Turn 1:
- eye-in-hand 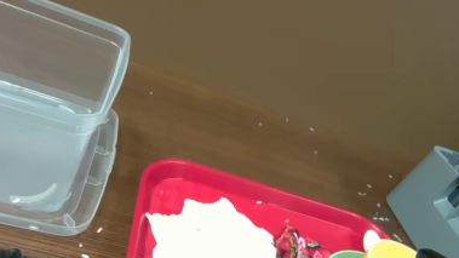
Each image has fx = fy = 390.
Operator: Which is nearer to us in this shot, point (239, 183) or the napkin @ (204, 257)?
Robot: Comparing point (239, 183) and the napkin @ (204, 257), the smaller distance from the camera belongs to the napkin @ (204, 257).
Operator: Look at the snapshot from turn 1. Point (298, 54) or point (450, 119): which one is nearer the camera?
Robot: Of point (450, 119) and point (298, 54), the one nearer the lens is point (298, 54).
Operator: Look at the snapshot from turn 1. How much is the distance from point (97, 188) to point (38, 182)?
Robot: The distance separating point (97, 188) and point (38, 182) is roughly 4.9 centimeters.
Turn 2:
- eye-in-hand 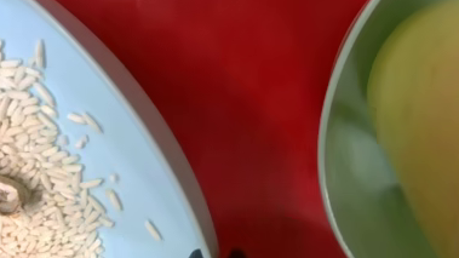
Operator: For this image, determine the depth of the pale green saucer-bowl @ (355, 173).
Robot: Seen from the camera, the pale green saucer-bowl @ (355, 173) lies at a depth of 13.5 centimeters.
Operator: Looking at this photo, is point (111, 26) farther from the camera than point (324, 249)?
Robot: No
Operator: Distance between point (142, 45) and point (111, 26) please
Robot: The direct distance between point (142, 45) and point (111, 26) works out to 1.2 centimeters.
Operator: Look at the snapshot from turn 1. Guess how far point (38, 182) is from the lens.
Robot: The range from the camera to point (38, 182) is 30.8 centimeters.
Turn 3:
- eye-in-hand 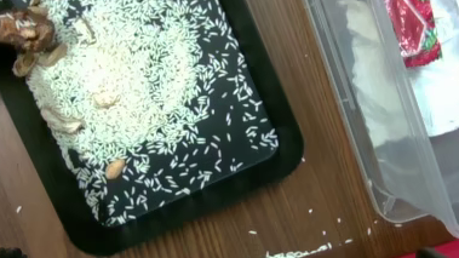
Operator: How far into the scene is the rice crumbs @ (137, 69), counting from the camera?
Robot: Relative to the camera, the rice crumbs @ (137, 69) sit at a depth of 31.9 centimeters.
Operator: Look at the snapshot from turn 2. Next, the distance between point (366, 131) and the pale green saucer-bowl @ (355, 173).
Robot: The real-world distance between point (366, 131) and the pale green saucer-bowl @ (355, 173) is approximately 1.5 centimeters.
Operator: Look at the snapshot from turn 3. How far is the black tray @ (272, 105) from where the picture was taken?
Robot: The camera is separated from the black tray @ (272, 105) by 32.9 centimeters.
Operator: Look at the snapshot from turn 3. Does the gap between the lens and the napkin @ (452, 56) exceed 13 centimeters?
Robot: Yes
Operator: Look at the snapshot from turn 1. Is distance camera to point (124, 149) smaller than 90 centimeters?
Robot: Yes
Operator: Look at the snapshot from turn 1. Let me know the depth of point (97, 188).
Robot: The photo places point (97, 188) at a depth of 33.9 centimeters.
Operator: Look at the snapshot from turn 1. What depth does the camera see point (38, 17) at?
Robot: The depth of point (38, 17) is 36.5 centimeters.
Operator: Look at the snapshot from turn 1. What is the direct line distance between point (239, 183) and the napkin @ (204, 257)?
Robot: Point (239, 183) and the napkin @ (204, 257) are 11.3 centimeters apart.
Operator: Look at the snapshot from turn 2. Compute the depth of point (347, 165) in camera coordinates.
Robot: The camera is separated from point (347, 165) by 13.5 centimeters.
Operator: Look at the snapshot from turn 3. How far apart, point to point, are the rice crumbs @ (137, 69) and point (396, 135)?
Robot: The actual distance between the rice crumbs @ (137, 69) and point (396, 135) is close to 21.1 centimeters.
